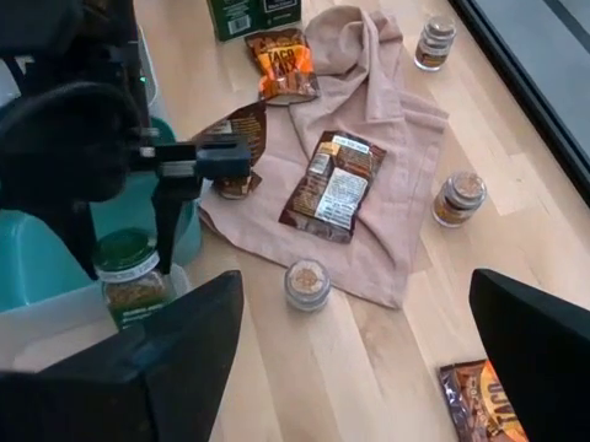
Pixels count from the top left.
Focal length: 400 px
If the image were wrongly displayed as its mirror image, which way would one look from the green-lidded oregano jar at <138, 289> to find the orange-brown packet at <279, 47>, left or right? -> left
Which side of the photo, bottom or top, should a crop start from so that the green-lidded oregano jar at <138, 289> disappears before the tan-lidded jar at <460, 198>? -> bottom
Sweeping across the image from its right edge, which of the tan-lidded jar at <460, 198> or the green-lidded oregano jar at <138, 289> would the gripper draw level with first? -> the tan-lidded jar
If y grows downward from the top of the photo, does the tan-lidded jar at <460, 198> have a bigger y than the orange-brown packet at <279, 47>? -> yes
